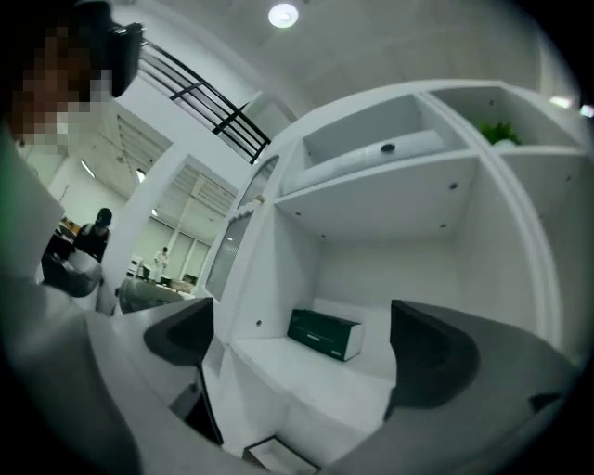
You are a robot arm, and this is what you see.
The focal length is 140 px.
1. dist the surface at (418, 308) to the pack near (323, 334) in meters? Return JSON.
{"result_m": 0.250}
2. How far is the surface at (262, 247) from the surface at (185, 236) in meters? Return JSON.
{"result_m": 5.236}
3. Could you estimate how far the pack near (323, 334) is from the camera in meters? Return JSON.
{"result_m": 0.256}
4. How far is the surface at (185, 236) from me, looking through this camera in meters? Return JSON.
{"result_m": 3.984}
